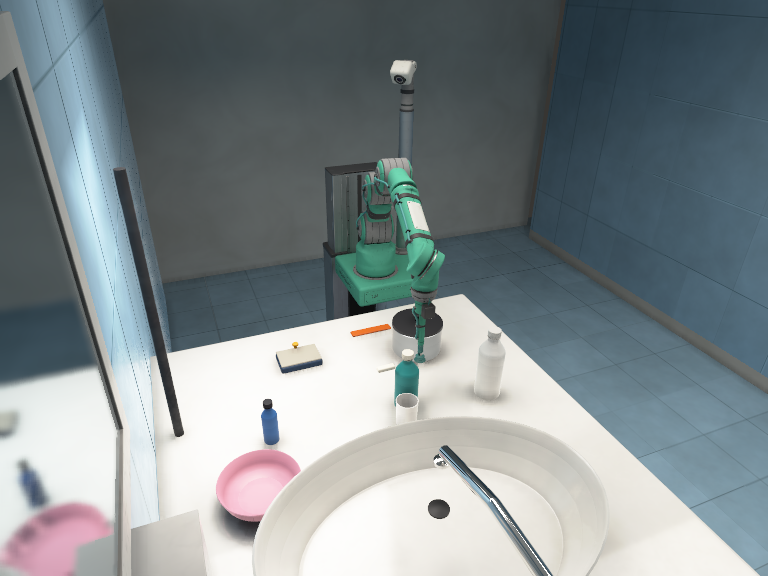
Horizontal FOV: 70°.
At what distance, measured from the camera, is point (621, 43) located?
3.477m

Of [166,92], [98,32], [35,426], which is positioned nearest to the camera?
[35,426]

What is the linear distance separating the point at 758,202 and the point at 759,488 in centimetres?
142.3

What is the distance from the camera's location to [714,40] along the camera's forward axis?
9.550 feet

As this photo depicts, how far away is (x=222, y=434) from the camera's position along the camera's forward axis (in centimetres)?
143.6

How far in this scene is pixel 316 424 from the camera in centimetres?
147.3

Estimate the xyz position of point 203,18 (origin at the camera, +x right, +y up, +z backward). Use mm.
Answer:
(-1085, 1620, -3294)

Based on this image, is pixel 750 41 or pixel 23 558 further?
pixel 750 41

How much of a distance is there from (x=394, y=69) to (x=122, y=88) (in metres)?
2.223

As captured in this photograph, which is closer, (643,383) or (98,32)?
(98,32)

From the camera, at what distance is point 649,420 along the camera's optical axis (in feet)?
9.146

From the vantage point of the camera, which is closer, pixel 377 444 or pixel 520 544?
pixel 520 544

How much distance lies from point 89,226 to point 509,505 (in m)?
1.043

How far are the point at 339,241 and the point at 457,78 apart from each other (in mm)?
2454

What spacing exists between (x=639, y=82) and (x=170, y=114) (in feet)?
9.652

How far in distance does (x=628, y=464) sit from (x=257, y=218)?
3194mm

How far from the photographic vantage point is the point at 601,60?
365.2 centimetres

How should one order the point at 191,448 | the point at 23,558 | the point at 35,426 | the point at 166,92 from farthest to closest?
the point at 166,92 > the point at 191,448 > the point at 35,426 > the point at 23,558

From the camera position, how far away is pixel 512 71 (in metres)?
4.237

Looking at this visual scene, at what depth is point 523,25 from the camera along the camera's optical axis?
4.096 m

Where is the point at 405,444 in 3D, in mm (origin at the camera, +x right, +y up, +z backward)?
(51, -374, -1309)

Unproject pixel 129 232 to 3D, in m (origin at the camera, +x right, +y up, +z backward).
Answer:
(-0.531, 0.116, -1.143)

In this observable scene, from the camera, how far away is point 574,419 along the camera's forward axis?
1504mm
